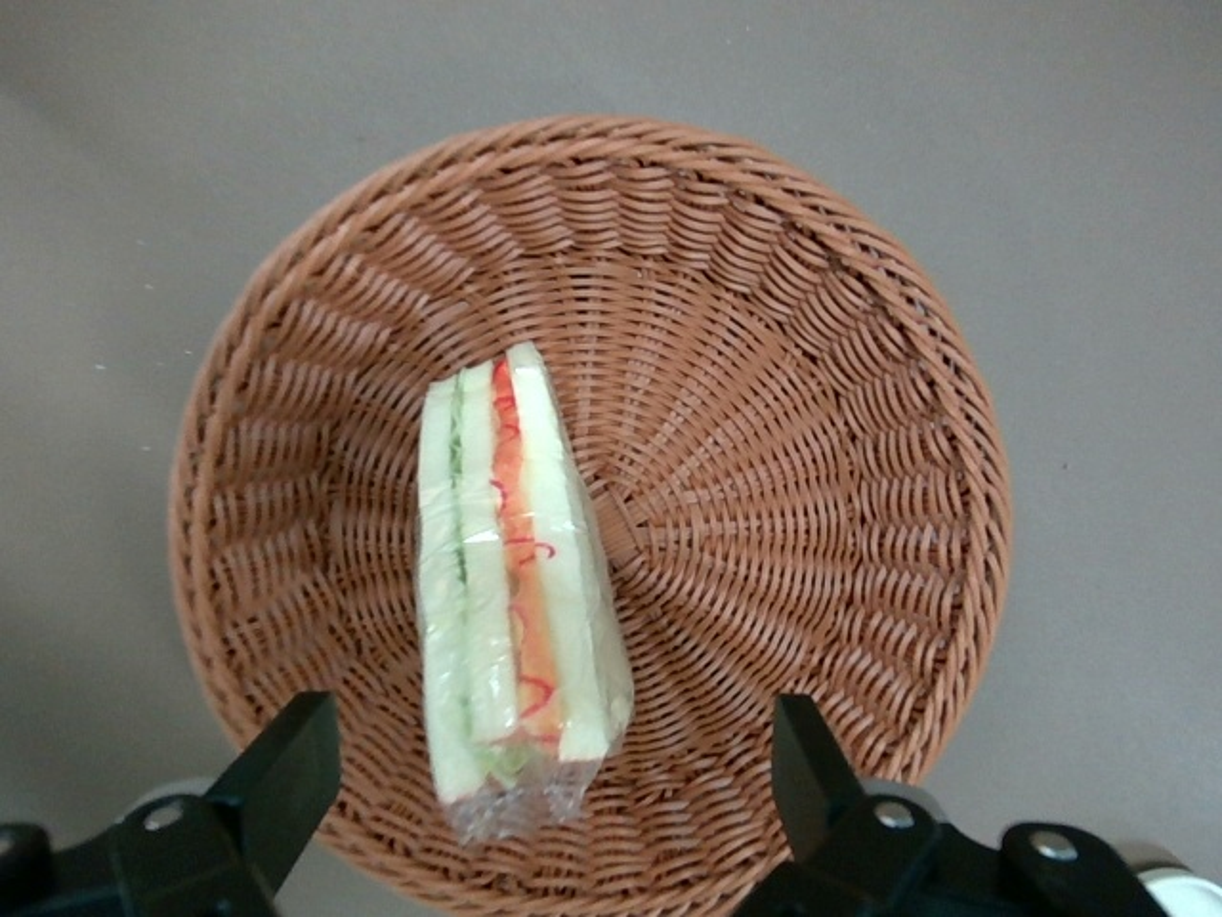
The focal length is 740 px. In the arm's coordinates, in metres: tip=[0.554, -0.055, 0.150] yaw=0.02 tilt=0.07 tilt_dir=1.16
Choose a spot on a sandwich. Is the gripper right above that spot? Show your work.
Sandwich: pixel (506, 574)
Going straight down, the gripper lands at: (566, 645)
Error right in the image ≈ -0.018 m
Error up in the image ≈ 0.016 m
Image right, in the arm's axes = (cos(yaw), sin(yaw)) = (cos(0.02), sin(0.02)) = (1.000, 0.020)
Image up, in the arm's axes = (-sin(yaw), cos(yaw)) = (-0.020, 1.000)
Move = error right × image right + error up × image up = -0.018 × (1.000, 0.020) + 0.016 × (-0.020, 1.000) = (-0.018, 0.016) m
Goal = tip + move = (0.554, -0.055) + (-0.018, 0.016) = (0.536, -0.039) m
Length of the move = √((-0.018)² + 0.016²) = 0.024 m
Lined up (within 0.02 m)? 0.024 ≥ 0.02, so no
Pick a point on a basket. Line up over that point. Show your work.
Basket: pixel (802, 478)
Going straight down, the gripper lands at: (566, 645)
Error right in the image ≈ 0.091 m
Error up in the image ≈ 0.033 m
Image right, in the arm's axes = (cos(yaw), sin(yaw)) = (cos(0.02), sin(0.02)) = (1.000, 0.020)
Image up, in the arm's axes = (-sin(yaw), cos(yaw)) = (-0.020, 1.000)
Move = error right × image right + error up × image up = 0.091 × (1.000, 0.020) + 0.033 × (-0.020, 1.000) = (0.090, 0.035) m
Goal = tip + move = (0.554, -0.055) + (0.090, 0.035) = (0.644, -0.020) m
Length of the move = √(0.090² + 0.035²) = 0.097 m
Lined up already (within 0.02 m)? 0.097 ≥ 0.02, so no
